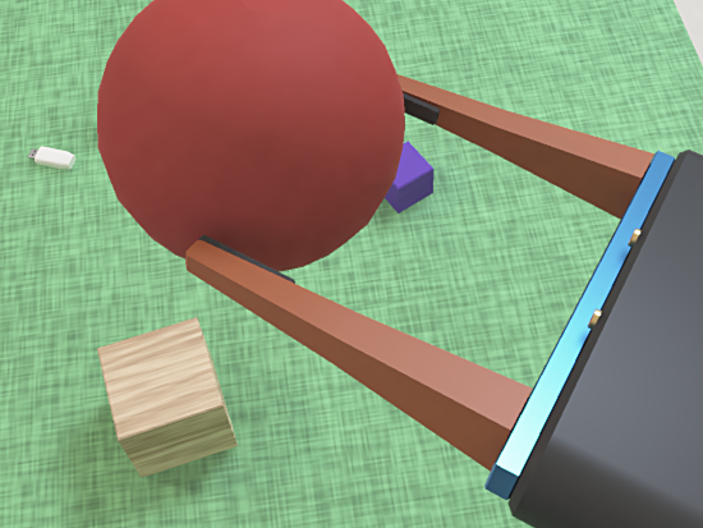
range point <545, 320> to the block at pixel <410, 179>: 4.9 inches
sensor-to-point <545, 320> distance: 25.3 inches
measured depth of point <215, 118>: 9.4 inches
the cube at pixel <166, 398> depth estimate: 22.1 inches
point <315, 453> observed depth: 23.8 inches
